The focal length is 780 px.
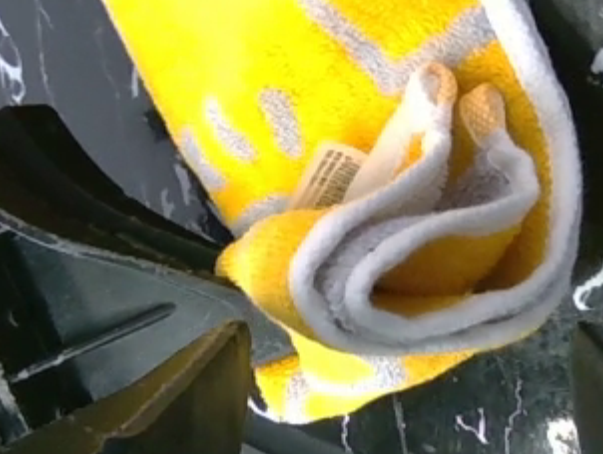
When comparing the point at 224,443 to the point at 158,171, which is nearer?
the point at 224,443

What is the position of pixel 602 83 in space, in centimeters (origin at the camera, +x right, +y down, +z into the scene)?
(5.5, -2.6, 13.8)

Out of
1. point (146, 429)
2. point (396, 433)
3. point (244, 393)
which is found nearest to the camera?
point (146, 429)

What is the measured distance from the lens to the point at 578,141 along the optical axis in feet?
0.48

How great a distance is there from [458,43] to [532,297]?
0.05 meters

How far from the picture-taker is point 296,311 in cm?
13.7

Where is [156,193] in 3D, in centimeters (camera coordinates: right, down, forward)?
(-5.0, -1.2, 28.8)

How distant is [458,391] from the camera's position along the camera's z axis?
199 mm

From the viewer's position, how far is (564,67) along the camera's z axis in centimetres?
14.3

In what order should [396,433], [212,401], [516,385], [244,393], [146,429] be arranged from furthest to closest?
[396,433]
[516,385]
[244,393]
[212,401]
[146,429]

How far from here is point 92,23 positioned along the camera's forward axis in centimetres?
28.0

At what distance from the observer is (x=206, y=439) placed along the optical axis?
0.404 ft

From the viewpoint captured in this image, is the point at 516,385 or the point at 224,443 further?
the point at 516,385

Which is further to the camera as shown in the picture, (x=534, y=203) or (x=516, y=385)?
(x=516, y=385)

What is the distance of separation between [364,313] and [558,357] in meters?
0.06

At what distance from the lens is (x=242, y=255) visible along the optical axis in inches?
6.09

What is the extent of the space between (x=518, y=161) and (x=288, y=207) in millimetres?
81

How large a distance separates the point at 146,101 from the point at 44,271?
0.07m

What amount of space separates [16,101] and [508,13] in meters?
0.27

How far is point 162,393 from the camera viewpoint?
0.363 feet

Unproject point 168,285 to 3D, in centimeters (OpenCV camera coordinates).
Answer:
(-3.4, 1.5, 21.3)

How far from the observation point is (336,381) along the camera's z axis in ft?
0.64

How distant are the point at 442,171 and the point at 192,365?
2.18 inches
